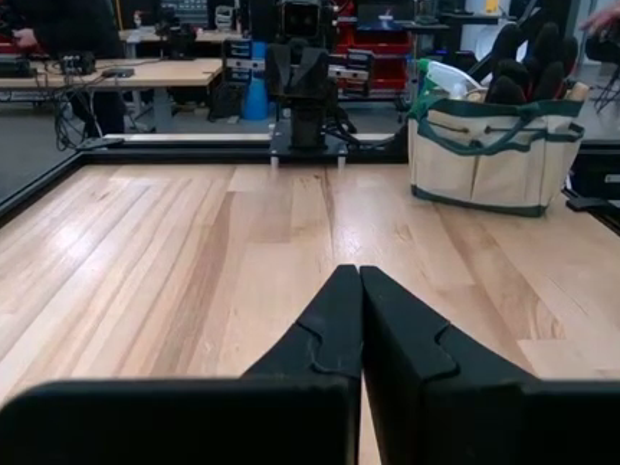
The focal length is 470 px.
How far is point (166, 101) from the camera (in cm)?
230.9
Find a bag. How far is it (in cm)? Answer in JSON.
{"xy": [494, 153], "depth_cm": 53.8}
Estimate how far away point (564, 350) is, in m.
0.360
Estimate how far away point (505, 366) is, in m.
0.062
